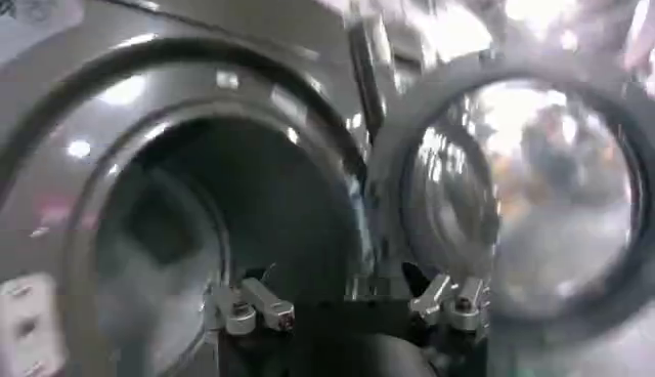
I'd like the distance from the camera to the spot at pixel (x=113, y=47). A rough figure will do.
35 centimetres
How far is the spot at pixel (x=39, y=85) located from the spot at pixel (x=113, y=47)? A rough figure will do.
8 centimetres
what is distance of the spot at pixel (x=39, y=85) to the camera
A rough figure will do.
31 centimetres
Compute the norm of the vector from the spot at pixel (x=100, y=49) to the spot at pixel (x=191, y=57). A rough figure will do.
10 centimetres
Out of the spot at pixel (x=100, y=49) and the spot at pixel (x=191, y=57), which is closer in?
the spot at pixel (x=100, y=49)
